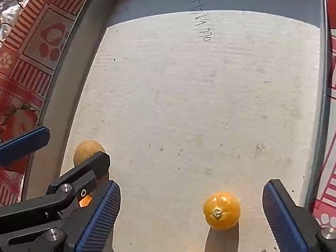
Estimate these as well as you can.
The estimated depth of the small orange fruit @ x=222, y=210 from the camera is 0.13 meters.
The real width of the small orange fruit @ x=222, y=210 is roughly 0.02 meters.
